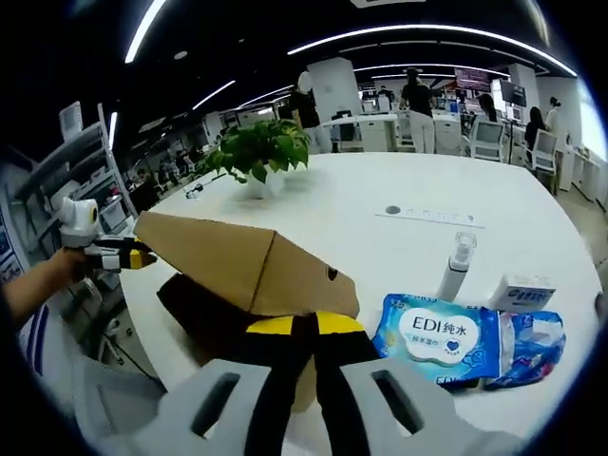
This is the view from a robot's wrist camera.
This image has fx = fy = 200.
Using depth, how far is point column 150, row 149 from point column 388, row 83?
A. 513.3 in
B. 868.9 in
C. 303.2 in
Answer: C.
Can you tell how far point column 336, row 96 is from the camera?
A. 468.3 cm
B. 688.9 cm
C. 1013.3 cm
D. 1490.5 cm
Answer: A.
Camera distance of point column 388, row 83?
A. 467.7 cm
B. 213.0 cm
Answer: A.
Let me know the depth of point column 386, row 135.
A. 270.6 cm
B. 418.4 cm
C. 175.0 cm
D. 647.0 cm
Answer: A.
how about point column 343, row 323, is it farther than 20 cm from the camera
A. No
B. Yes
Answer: A.
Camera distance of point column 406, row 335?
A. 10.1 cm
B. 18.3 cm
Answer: B.
